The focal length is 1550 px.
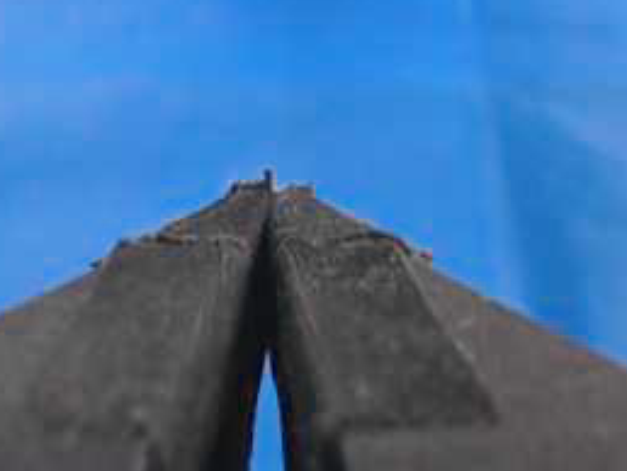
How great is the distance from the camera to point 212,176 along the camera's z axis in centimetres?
58.7

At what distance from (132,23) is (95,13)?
0.062ft

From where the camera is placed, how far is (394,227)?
0.568 m

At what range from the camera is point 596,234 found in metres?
0.156

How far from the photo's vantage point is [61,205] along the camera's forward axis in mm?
571

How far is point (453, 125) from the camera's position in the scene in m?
0.622

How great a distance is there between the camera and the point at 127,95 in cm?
63.0

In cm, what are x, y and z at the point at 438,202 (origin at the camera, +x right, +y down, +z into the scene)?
(4.7, -1.2, 58.0)

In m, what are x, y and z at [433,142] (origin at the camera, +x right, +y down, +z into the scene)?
(0.047, -0.037, 0.612)

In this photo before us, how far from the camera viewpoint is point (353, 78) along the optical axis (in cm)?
64.4

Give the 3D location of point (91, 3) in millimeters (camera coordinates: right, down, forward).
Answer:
(-99, -103, 683)

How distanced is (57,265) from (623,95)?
0.250m

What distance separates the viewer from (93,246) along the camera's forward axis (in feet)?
1.806

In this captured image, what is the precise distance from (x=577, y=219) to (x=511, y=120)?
70mm

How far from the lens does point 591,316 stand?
527mm
